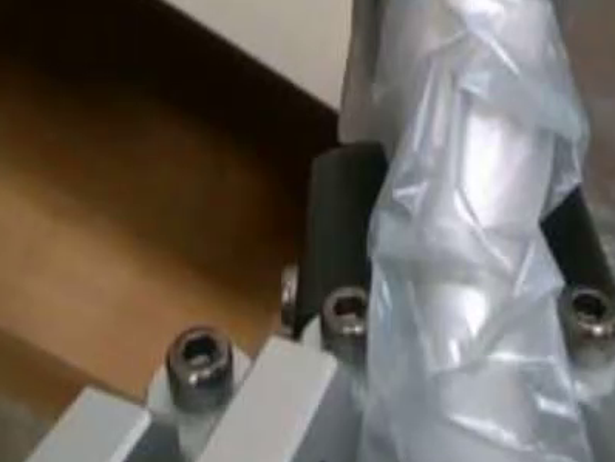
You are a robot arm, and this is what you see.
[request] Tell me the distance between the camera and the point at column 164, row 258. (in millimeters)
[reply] 528 millimetres.
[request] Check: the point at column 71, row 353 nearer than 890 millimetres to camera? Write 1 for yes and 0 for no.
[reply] 1
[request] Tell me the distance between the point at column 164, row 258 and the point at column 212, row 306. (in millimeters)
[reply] 41 millimetres.
